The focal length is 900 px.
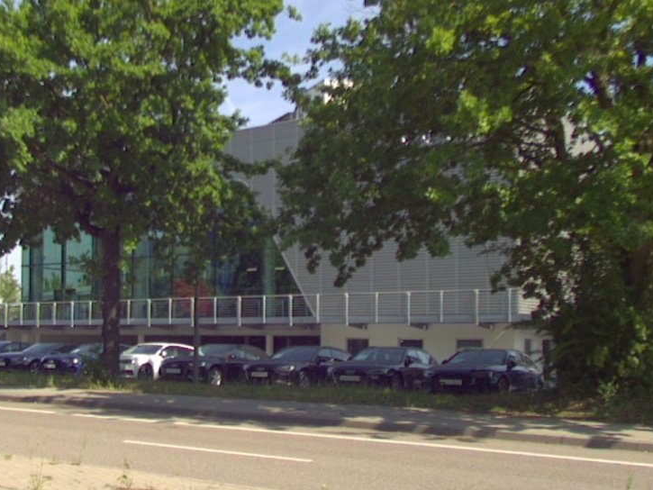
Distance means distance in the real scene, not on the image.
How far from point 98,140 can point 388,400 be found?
8519 mm

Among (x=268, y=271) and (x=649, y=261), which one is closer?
(x=649, y=261)

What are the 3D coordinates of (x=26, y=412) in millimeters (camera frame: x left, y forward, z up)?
(6169, 17750, -3354)

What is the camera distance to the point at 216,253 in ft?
73.0

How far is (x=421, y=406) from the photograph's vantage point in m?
18.3

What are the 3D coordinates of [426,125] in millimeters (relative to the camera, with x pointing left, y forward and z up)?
(-1647, 16691, 2026)

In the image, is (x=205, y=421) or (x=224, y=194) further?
(x=224, y=194)

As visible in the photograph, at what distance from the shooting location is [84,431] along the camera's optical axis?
13.7 meters

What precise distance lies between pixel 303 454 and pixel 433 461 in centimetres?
153

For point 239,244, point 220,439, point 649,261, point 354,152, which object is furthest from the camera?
point 239,244

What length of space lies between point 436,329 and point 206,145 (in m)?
18.7

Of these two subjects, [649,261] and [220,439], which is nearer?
[220,439]

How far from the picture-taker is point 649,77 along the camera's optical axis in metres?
17.0

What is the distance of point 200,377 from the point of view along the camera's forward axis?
2529 centimetres

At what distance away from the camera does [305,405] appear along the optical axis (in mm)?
18880

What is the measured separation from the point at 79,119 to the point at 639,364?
13.3 m

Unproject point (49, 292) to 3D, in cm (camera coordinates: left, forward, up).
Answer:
(2175, 6837, -352)

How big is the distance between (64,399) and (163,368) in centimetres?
590

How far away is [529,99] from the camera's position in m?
21.4

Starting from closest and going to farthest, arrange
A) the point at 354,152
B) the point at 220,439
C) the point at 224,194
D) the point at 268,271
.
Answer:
the point at 220,439 → the point at 354,152 → the point at 224,194 → the point at 268,271

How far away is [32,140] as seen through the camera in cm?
1910

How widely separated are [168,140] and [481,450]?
13851mm

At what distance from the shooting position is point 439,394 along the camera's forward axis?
20.4m
